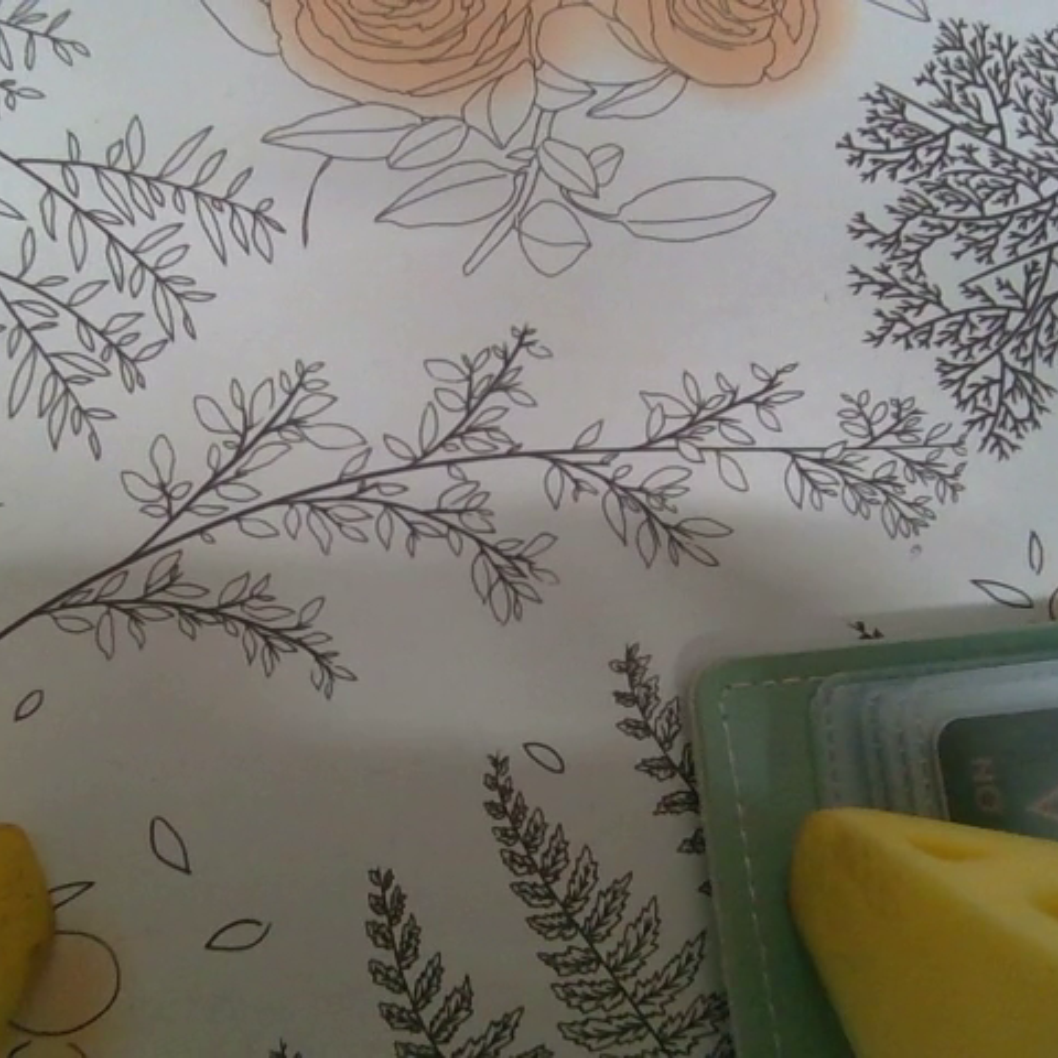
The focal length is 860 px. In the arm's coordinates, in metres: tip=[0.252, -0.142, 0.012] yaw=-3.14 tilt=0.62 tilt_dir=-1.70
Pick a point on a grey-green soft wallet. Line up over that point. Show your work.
Grey-green soft wallet: pixel (752, 704)
Where the gripper would land: (443, 840)
Offset right in the image ≈ 0.035 m
Offset up in the image ≈ 0.015 m
Image right, in the arm's axes = (cos(yaw), sin(yaw)) = (cos(-3.14), sin(-3.14)) = (-1.000, -0.002)
Image up, in the arm's axes = (-sin(yaw), cos(yaw)) = (0.002, -1.000)
Move = offset right × image right + offset up × image up = 0.035 × (-1.000, -0.002) + 0.015 × (0.002, -1.000) = (-0.035, -0.015) m
New position = tip + move = (0.252, -0.142) + (-0.035, -0.015) = (0.217, -0.157) m
Length of the move = √((-0.035)² + (-0.015)²) = 0.038 m
Lined up before the move (within 0.02 m)? 0.038 ≥ 0.02, so no
